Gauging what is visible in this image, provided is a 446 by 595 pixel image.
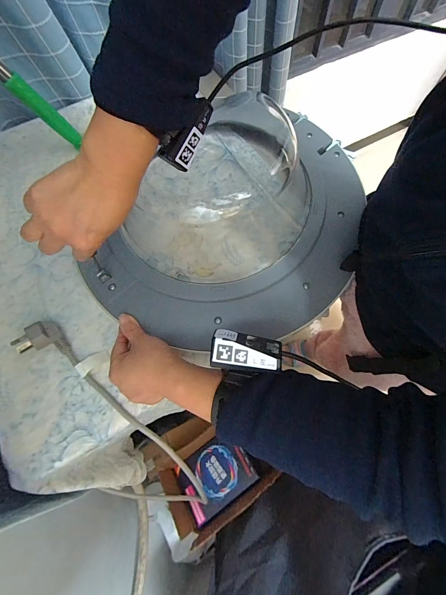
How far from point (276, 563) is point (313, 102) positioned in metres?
1.569

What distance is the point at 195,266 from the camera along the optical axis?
454 millimetres

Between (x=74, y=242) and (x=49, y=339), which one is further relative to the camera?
(x=49, y=339)

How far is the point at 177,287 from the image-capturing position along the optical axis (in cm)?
41.7

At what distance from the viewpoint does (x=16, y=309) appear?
0.466 meters

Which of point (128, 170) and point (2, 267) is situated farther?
point (2, 267)

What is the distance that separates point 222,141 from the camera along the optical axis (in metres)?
0.508

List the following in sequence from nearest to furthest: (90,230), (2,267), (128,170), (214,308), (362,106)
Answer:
(128,170), (90,230), (214,308), (2,267), (362,106)

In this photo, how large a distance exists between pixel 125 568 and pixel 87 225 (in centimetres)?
72.0

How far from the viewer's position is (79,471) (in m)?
0.496

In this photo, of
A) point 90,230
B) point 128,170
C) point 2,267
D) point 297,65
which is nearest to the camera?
point 128,170

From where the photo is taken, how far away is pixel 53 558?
0.619 metres

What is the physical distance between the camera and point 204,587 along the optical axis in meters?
0.807

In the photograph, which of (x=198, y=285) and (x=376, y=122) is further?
(x=376, y=122)

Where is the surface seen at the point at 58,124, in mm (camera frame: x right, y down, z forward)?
(-279, -304, 478)

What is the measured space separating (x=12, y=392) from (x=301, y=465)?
1.259 ft

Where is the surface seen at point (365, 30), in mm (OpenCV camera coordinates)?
(460, -861, 769)

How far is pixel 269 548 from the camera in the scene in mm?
498

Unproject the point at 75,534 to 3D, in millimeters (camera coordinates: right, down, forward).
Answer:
(-274, 435, 659)

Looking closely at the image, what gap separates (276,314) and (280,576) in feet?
1.089

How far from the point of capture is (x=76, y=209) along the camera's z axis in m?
0.264

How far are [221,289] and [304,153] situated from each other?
0.918 feet

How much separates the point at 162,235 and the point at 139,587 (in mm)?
674
